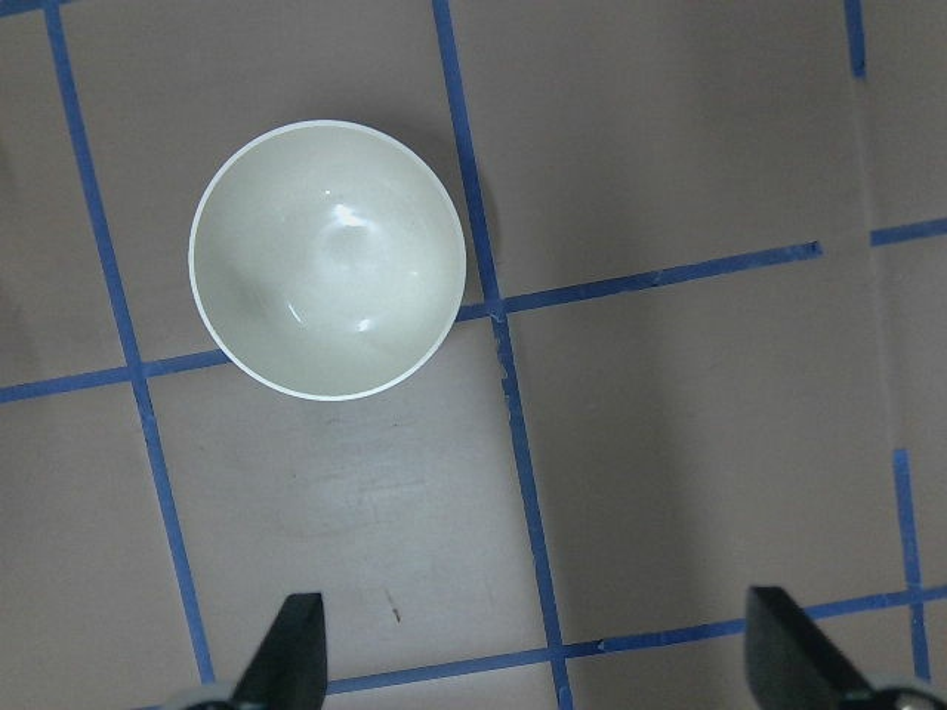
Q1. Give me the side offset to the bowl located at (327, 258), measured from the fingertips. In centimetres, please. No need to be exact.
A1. In the left-right direction, the bowl located at (327, 258) is displaced from the claw by 11cm left.

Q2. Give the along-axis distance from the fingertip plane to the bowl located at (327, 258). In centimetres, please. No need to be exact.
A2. In the gripper's forward direction, the gap from the tips to the bowl located at (327, 258) measures 29cm.

